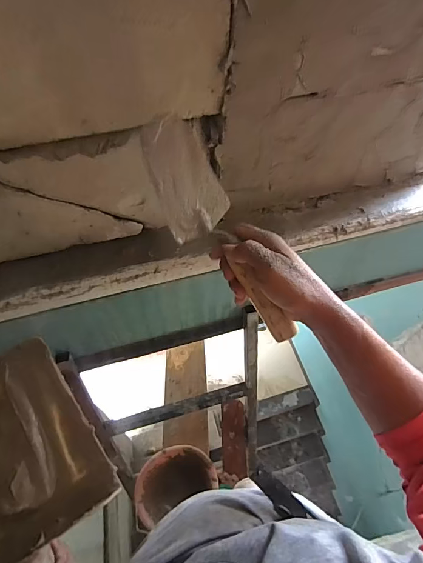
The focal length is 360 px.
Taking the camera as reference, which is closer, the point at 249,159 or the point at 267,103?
the point at 267,103

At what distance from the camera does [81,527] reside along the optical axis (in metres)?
2.021

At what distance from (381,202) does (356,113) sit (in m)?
0.230

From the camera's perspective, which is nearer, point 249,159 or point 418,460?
point 418,460

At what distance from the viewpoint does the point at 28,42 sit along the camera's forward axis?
341 mm

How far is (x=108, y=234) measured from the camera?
59.8cm

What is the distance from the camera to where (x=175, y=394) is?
1.515 meters

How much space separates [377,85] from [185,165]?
308 mm

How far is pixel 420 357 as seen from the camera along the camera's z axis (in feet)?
7.043

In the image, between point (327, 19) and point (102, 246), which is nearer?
point (327, 19)

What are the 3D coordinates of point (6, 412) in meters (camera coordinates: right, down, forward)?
(-0.249, 0.160, 0.444)

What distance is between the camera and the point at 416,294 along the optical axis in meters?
2.058

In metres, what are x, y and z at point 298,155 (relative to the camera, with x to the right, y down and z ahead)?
(0.138, -0.200, 0.560)

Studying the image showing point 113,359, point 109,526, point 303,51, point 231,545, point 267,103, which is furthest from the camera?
point 109,526

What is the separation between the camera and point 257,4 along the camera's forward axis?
366mm

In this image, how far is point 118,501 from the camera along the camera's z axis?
2250mm

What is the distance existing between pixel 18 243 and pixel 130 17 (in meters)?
0.361

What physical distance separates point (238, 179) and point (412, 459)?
0.438 metres

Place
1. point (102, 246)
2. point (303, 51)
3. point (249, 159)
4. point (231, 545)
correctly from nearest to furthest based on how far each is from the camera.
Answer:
point (231, 545), point (303, 51), point (249, 159), point (102, 246)

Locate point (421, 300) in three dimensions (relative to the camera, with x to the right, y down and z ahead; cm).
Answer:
(120.4, 10.9, 203.1)

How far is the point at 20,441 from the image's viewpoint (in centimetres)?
43.3

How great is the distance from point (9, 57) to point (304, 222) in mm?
494

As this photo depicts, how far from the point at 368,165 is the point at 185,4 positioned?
42.5 cm
